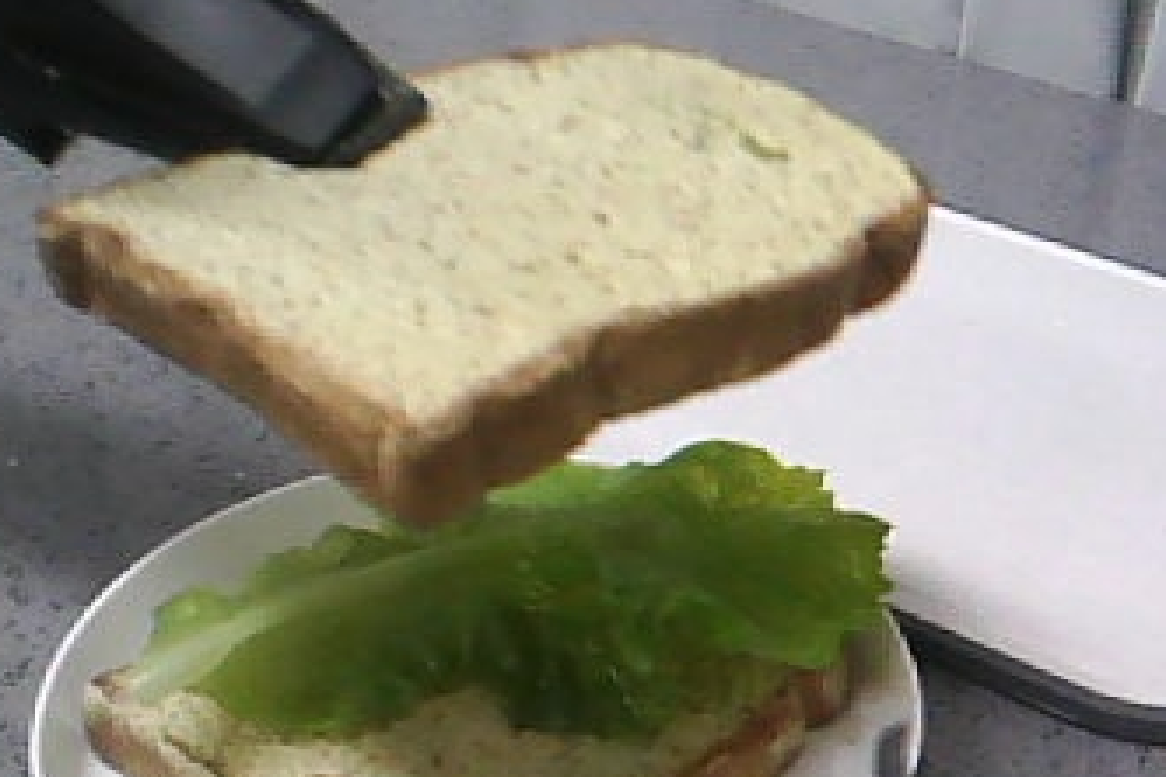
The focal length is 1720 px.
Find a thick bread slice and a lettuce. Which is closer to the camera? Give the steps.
Thick bread slice: at (614, 229), depth ≈ 30.8 cm
Lettuce: at (614, 596), depth ≈ 36.5 cm
Comparison: 30.8 < 36.5
Closer: thick bread slice
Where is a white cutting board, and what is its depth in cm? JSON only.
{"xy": [1143, 477], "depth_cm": 49.8}
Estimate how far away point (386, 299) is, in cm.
28.3
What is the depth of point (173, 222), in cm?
29.6
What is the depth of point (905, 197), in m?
0.331
